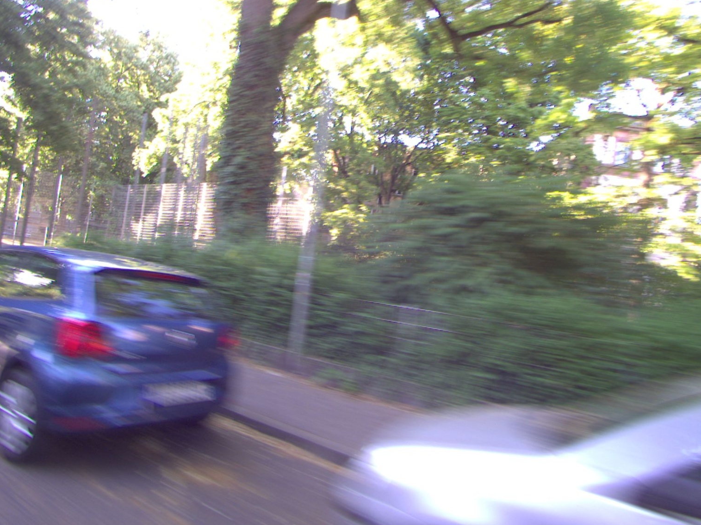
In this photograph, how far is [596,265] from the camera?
19.9ft

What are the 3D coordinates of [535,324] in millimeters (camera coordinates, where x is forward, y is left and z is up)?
(5114, -2090, -669)

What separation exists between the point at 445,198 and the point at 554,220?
1.67 metres

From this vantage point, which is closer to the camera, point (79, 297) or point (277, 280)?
point (79, 297)

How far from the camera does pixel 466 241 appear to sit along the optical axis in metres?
6.37

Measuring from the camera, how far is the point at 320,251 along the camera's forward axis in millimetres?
8550

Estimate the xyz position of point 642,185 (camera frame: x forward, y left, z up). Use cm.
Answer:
(673, -431, 110)

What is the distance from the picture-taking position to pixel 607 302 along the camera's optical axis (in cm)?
632

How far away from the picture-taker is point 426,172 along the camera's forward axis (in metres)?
7.59

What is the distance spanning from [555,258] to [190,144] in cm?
1493

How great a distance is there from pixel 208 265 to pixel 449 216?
4128 millimetres

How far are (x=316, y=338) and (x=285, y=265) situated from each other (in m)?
1.18

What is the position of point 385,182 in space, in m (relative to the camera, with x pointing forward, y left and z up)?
(42.71, -3.30, 7.19)

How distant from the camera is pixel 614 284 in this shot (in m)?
6.53

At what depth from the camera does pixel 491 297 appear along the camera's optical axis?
565 cm

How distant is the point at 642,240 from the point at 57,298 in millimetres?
6729

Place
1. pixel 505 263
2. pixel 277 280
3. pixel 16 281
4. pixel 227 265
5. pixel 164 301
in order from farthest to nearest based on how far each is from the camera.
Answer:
1. pixel 227 265
2. pixel 277 280
3. pixel 505 263
4. pixel 164 301
5. pixel 16 281

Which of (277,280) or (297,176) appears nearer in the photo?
(277,280)

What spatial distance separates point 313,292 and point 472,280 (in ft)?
7.49

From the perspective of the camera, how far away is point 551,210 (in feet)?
19.9

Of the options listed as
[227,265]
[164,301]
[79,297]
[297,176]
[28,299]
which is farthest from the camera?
[297,176]

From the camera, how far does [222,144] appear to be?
1031 cm
